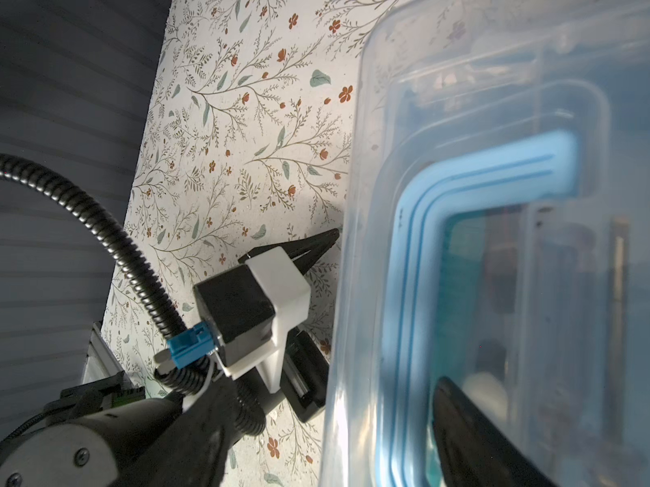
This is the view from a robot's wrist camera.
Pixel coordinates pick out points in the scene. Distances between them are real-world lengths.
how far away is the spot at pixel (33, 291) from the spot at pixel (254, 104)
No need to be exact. 57 cm.
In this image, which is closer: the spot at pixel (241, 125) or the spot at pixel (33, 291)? The spot at pixel (241, 125).
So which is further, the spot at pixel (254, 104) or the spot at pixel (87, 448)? The spot at pixel (254, 104).
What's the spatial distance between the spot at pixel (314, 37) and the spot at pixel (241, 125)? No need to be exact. 14 cm.
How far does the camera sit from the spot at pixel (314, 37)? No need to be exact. 31 cm.
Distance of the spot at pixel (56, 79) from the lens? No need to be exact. 51 cm.
